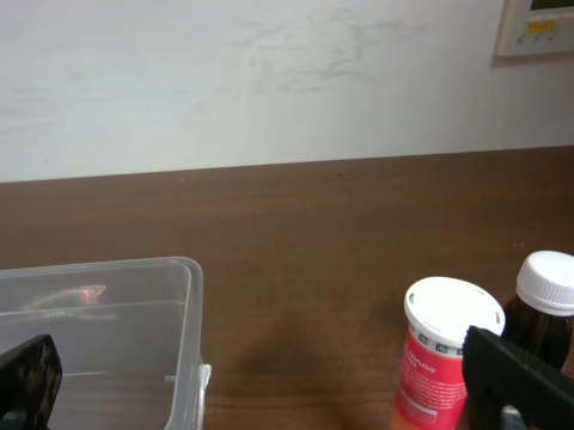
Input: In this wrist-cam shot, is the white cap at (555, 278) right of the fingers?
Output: Yes
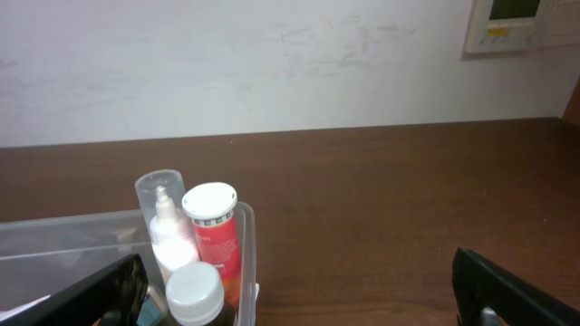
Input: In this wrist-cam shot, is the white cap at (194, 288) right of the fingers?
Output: No
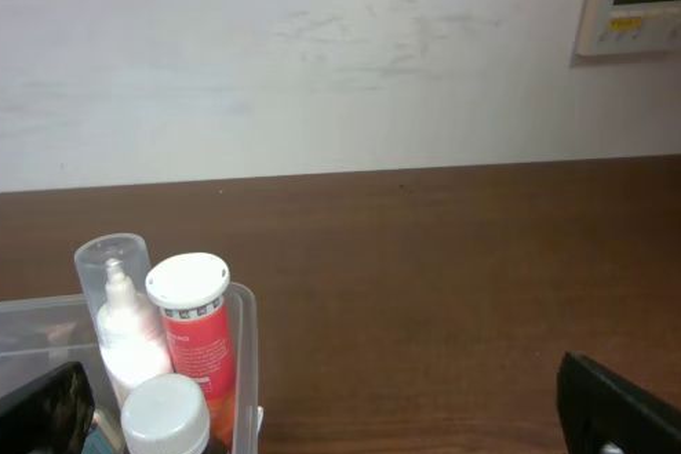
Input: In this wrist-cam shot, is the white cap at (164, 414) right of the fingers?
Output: No
